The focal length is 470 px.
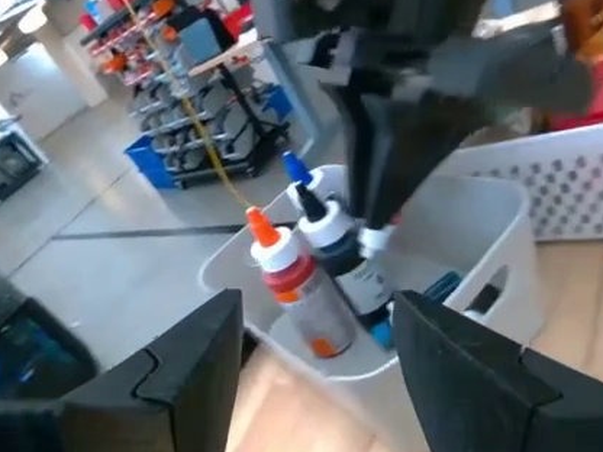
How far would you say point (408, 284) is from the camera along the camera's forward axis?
342 millimetres

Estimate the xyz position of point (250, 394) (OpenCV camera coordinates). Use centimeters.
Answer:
(-3.8, 12.2, 33.5)

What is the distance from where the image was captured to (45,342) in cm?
200.3

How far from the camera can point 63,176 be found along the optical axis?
4919mm

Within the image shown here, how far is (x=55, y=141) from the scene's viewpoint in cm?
483.3

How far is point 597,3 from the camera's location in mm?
304

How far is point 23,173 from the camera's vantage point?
15.402 feet

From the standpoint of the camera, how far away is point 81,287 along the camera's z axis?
3.051 meters

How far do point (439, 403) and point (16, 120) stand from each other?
554.3cm

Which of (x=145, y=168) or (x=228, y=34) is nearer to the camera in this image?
(x=228, y=34)

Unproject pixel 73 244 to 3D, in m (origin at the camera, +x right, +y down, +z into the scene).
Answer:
(-1.946, 0.154, 3.882)

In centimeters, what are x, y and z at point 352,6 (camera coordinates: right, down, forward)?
(2.1, -9.2, 19.8)

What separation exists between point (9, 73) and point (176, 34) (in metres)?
3.066

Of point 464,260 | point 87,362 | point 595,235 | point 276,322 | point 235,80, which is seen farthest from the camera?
point 235,80

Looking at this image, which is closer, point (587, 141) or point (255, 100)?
point (587, 141)

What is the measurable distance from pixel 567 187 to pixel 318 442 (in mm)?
206

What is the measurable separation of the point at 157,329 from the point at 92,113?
3.711m

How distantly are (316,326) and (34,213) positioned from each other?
5.434m

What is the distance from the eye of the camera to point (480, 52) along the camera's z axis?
163 millimetres

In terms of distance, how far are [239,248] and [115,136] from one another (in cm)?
519.2

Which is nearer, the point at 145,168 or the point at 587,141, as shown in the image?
the point at 587,141

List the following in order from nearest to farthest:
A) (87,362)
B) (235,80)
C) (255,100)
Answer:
(87,362) → (235,80) → (255,100)

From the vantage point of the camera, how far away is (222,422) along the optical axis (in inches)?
3.39
